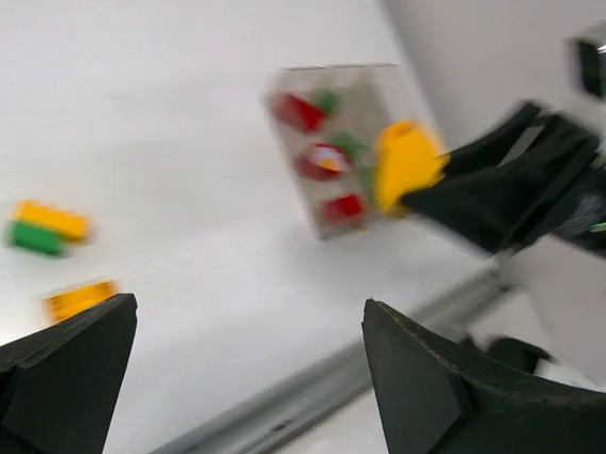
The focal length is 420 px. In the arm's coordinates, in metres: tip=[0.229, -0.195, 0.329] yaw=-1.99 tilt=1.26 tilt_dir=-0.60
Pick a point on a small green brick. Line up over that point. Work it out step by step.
Small green brick: at (32, 237)
Spot straight below the gripper: (106, 367)
Error right in the picture ≈ -0.084 m
Error up in the picture ≈ 0.110 m
Picture right, in the arm's axes = (cos(yaw), sin(yaw)) = (cos(-1.99), sin(-1.99)) = (-0.407, -0.913)
Picture up, in the arm's axes = (-sin(yaw), cos(yaw)) = (0.913, -0.407)
Move = error right · picture right + error up · picture up = -0.084 · (-0.407, -0.913) + 0.110 · (0.913, -0.407) = (0.135, 0.032) m
Goal = tip + move = (0.229, -0.195) + (0.135, 0.032) = (0.364, -0.163) m
Distance to move = √(0.135² + 0.032²) = 0.139 m
Already lined up (within 0.02 m)? 0.139 ≥ 0.02, so no
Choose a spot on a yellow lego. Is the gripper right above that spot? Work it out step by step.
Yellow lego: at (70, 303)
Spot straight below the gripper: (106, 367)
Error right in the picture ≈ -0.043 m
Error up in the picture ≈ 0.057 m
Picture right, in the arm's axes = (cos(yaw), sin(yaw)) = (cos(-1.99), sin(-1.99)) = (-0.407, -0.913)
Picture up, in the arm's axes = (-sin(yaw), cos(yaw)) = (0.913, -0.407)
Move = error right · picture right + error up · picture up = -0.043 · (-0.407, -0.913) + 0.057 · (0.913, -0.407) = (0.070, 0.016) m
Goal = tip + move = (0.229, -0.195) + (0.070, 0.016) = (0.299, -0.179) m
Distance to move = √(0.070² + 0.016²) = 0.072 m
Lined up (within 0.02 m)? 0.072 ≥ 0.02, so no
